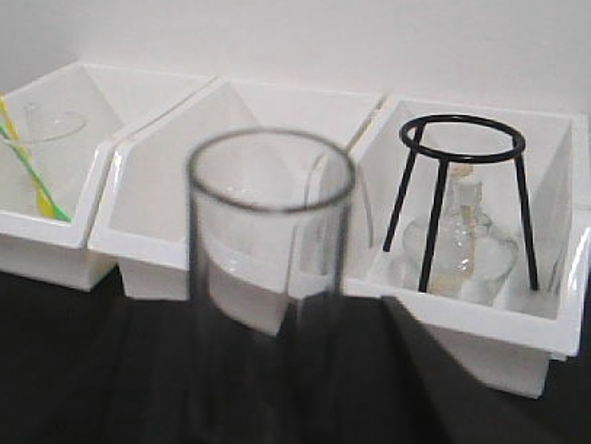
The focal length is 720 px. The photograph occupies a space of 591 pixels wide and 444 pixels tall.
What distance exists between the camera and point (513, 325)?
1.377 feet

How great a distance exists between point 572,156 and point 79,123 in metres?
0.417

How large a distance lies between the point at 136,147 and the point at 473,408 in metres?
0.457

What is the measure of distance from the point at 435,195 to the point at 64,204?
318 mm

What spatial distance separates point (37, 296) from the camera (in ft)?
1.781

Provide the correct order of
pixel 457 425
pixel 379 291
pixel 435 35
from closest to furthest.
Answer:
pixel 457 425 < pixel 379 291 < pixel 435 35

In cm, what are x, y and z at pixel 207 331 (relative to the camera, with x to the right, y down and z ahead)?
(-1.2, 1.4, 9.7)

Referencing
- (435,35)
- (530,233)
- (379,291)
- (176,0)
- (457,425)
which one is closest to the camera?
(457,425)

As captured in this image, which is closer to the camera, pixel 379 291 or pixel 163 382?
pixel 163 382

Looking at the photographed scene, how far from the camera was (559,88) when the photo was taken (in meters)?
0.581

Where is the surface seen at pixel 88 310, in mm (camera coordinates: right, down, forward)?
(-151, 65, 528)

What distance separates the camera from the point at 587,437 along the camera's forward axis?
436 millimetres

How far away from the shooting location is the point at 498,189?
51.8 cm

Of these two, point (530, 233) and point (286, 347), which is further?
point (530, 233)

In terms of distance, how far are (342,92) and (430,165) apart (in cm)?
14.7

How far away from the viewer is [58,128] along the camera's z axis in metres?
0.645

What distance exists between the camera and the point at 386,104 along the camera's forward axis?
60.2cm

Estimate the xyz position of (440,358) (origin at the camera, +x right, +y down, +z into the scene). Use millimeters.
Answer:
(19, 18, 101)

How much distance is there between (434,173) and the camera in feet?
1.676

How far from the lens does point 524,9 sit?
0.561 metres

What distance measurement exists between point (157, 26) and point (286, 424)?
62.0cm

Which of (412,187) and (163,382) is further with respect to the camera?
(412,187)

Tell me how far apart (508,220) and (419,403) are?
0.465 meters
